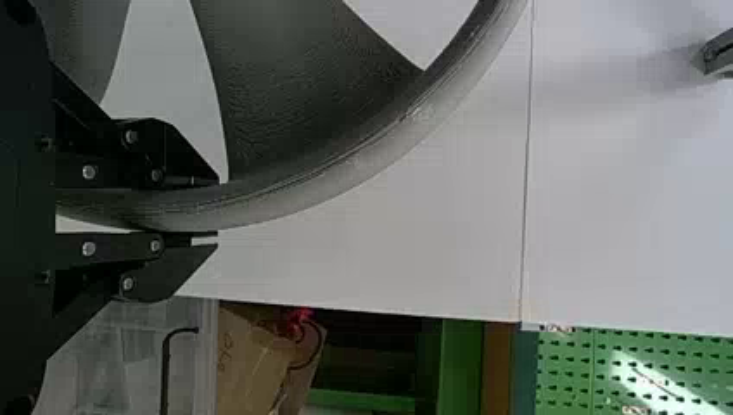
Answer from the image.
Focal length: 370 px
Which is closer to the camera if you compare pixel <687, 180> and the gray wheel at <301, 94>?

the gray wheel at <301, 94>

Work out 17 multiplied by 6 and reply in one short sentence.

17 multiplied by 6 is 102.

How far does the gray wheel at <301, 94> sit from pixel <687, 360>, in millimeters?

1422 millimeters

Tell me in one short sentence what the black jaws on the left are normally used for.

They are used for gripping and holding objects.

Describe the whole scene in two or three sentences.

A black two-jawed gripper on the left is closed around the rim of a large grey, curved object with broad spokes, over a white surface. Beyond the surface's edge are a clear plastic container, something made of brown cardboard or paper, and green structures, including a panel covered in small holes. Part of another dark object shows at the upper right edge.

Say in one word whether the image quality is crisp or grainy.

Grainy

